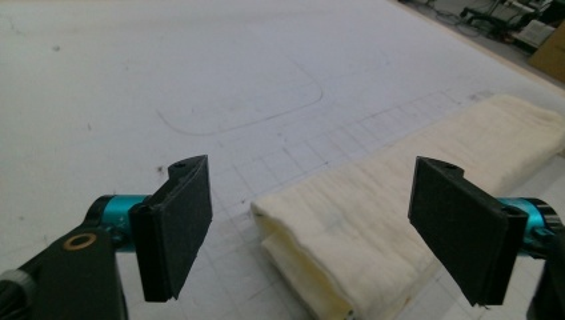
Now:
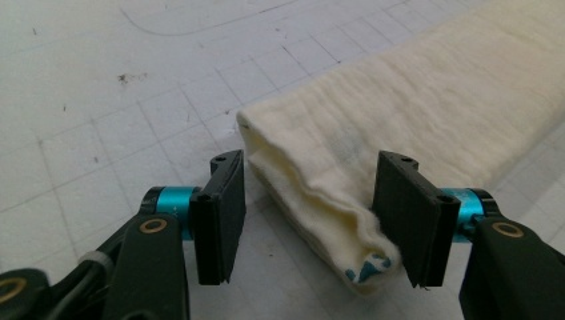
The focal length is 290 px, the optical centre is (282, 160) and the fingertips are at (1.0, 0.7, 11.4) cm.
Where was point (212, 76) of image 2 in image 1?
[230, 171]
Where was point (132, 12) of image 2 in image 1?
[166, 114]
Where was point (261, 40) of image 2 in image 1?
[267, 142]
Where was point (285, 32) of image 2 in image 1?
[285, 137]
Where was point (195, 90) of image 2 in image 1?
[217, 182]
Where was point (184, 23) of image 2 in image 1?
[207, 125]
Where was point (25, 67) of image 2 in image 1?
[82, 157]
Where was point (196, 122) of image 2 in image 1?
[219, 208]
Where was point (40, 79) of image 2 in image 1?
[94, 168]
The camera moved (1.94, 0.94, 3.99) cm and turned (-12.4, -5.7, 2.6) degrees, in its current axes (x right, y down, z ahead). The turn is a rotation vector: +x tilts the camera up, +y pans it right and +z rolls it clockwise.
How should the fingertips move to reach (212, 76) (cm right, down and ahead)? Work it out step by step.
Match in image 1: (230, 171)
Lens distortion: small
With the camera's turn undone = (230, 171) rotated by (12.4, 5.7, -2.6) degrees = (258, 110)
Parallax in x = 258 - 212 = 46 px
Pixels from centre = 258 - 282 = -24 px
Depth = (focal length * move right - pixels from centre * move ahead) / parallax = (290 * 1.94 - (-24) * 3.99) / 46 = (562.6 - (-95.76)) / 46 = 658.36 / 46 = 14.3 cm
Right of the camera = (x - centre x) * depth / focal length = (212 - 282) * 14.3 / 290 = -3.5 cm
Down from the camera = (y - centre y) * depth / focal length = (76 - 160) * 14.3 / 290 = -4.1 cm
From the fingertips = (right, down, depth) - fingertips = (-3.5, -4.1, 14.3) - (1.0, 0.7, 11.4) = (-4.5, -4.8, 2.9) cm
Between the fingers? no
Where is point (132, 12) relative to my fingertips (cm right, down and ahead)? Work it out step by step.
Match in image 1: (166, 114)
Lens distortion: small
With the camera's turn undone = (166, 114) rotated by (12.4, 5.7, -2.6) degrees = (189, 54)
Parallax in x = 189 - 132 = 57 px
Pixels from centre = 189 - 282 = -93 px
Depth = (focal length * move right - pixels from centre * move ahead) / parallax = (290 * 1.94 - (-93) * 3.99) / 57 = (562.6 - (-371.07)) / 57 = 933.67 / 57 = 16.4 cm
Right of the camera = (x - centre x) * depth / focal length = (132 - 282) * 16.4 / 290 = -8.5 cm
Down from the camera = (y - centre y) * depth / focal length = (12 - 160) * 16.4 / 290 = -8.4 cm
From the fingertips = (right, down, depth) - fingertips = (-8.5, -8.4, 16.4) - (1.0, 0.7, 11.4) = (-9.5, -9.1, 5.0) cm
Between the fingers? no
